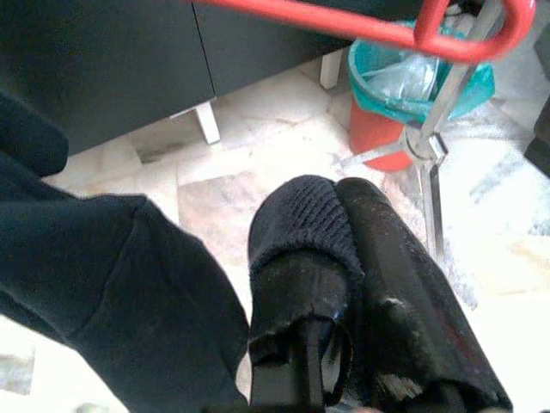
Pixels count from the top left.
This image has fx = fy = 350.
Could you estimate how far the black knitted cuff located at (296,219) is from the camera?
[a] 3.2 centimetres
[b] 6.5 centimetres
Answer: b
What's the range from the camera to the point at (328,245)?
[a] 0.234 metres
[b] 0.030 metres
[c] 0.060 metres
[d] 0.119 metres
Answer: c
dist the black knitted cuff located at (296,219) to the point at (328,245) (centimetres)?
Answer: 0.8 centimetres
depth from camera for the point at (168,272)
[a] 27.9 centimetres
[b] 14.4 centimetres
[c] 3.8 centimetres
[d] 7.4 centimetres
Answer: b
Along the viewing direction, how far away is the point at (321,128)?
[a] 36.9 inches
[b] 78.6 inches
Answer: a
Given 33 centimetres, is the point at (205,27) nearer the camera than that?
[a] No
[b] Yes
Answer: a
